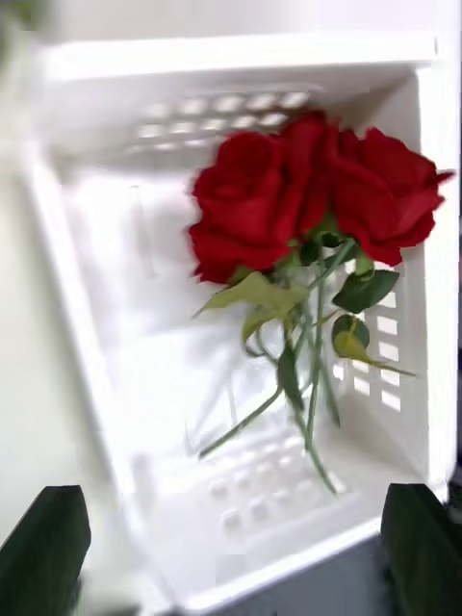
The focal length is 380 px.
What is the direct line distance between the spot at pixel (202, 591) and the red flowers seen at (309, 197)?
around 28.7 centimeters
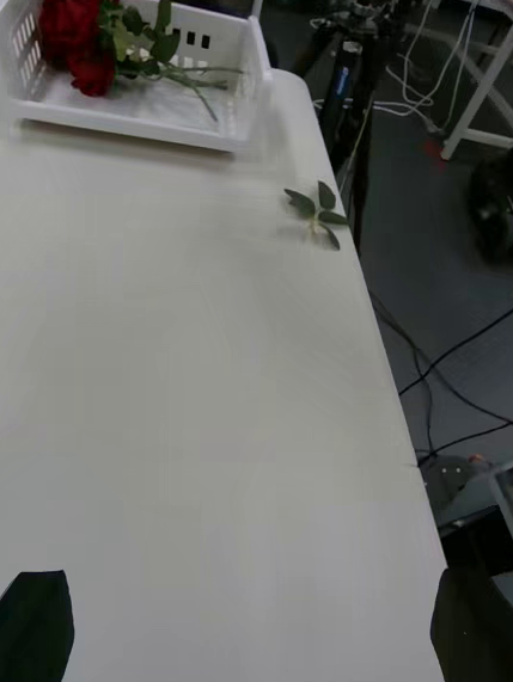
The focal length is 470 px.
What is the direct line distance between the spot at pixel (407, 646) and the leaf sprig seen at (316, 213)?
around 52.6 centimeters
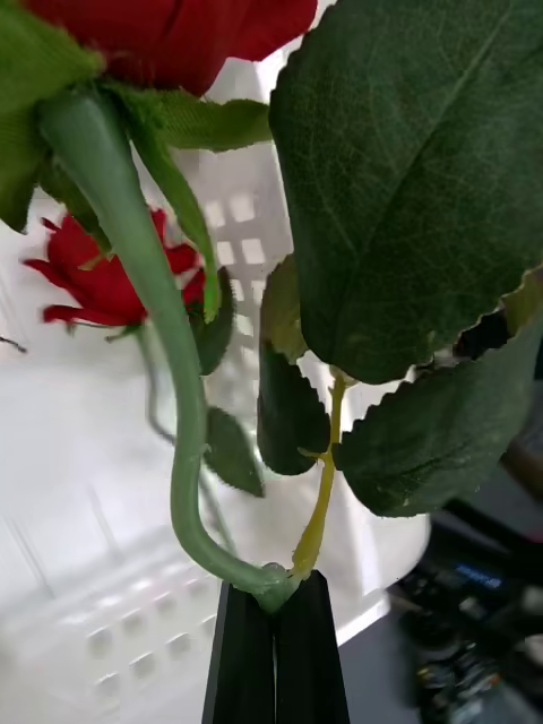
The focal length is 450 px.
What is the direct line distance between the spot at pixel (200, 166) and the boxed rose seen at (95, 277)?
around 9.4 centimeters
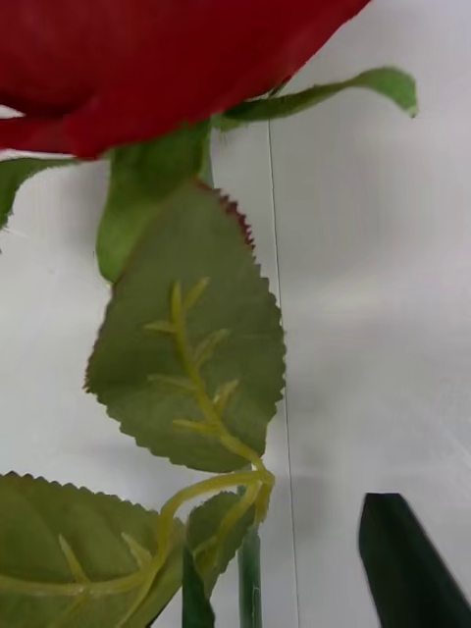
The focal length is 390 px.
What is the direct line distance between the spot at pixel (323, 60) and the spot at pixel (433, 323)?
around 7.4 centimeters
